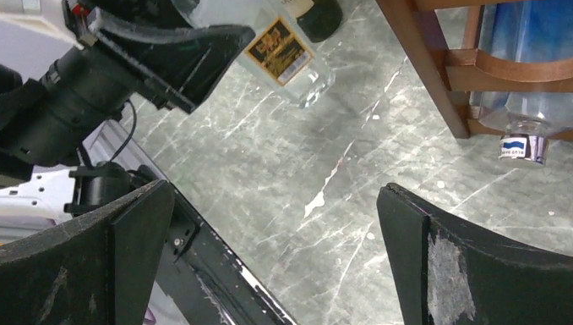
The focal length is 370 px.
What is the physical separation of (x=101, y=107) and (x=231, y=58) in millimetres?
111

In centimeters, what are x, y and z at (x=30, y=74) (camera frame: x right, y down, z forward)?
(-45.6, -15.7, 64.1)

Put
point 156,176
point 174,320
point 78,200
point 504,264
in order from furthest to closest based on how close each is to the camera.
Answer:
point 156,176 > point 174,320 > point 78,200 > point 504,264

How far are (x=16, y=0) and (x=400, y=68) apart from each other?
38.1 cm

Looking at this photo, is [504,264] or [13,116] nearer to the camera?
[504,264]

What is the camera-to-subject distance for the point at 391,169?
41.9 centimetres

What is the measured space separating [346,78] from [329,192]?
0.154 metres

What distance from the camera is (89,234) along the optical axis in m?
0.091

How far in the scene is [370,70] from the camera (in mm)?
466

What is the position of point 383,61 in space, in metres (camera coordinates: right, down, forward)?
(0.123, -0.129, 0.460)

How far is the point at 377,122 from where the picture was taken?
0.443m

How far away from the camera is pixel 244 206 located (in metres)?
0.524

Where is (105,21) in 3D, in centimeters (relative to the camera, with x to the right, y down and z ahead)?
(-11.6, -9.0, 22.9)

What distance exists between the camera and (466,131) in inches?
14.33

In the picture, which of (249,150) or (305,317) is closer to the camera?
(305,317)

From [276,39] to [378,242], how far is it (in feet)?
0.792

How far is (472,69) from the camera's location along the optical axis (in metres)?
0.253

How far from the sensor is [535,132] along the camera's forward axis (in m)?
0.289

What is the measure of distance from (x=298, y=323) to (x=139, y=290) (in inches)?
13.94

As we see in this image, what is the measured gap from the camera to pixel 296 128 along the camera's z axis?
509 millimetres

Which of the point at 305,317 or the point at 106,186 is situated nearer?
the point at 305,317

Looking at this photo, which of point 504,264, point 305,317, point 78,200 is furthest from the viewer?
point 78,200

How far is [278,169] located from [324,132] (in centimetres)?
8.3
